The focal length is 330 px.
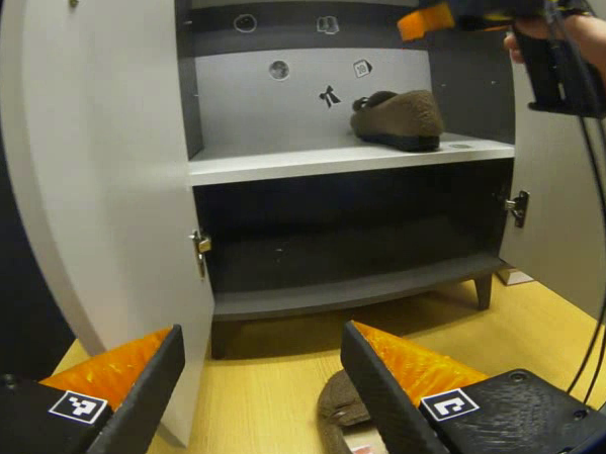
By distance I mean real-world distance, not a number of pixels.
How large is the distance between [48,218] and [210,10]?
573 mm

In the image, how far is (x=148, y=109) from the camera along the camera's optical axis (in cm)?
21.0

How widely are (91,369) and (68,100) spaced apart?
13.0 cm

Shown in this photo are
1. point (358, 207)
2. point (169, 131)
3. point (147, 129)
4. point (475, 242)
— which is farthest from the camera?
point (358, 207)

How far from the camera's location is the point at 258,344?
0.480 meters

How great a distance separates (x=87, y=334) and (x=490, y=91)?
581 mm

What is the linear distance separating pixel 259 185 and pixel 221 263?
187 millimetres

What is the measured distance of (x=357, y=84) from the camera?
1.813ft

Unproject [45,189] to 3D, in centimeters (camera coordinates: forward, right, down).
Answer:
(9.6, -10.0, -1.3)

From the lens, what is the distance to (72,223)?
0.116 metres

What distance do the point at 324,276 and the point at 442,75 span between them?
481mm

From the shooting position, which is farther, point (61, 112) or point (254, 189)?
point (254, 189)

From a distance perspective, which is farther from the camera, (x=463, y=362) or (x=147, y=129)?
(x=463, y=362)

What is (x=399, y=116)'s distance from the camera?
1.268 feet

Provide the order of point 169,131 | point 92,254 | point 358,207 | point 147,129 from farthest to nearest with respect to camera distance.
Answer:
point 358,207, point 169,131, point 147,129, point 92,254

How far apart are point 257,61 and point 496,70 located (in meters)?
0.416

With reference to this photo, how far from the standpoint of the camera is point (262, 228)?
2.055ft

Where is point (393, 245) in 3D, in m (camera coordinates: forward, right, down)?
(0.538, 0.154, 0.038)

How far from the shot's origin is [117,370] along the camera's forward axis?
0.320 feet

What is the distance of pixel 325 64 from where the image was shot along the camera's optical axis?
0.528 m

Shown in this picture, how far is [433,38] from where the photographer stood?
0.510 m

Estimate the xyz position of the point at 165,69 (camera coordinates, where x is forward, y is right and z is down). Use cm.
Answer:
(24.3, -12.5, -16.2)

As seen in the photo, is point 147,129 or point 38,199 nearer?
point 38,199
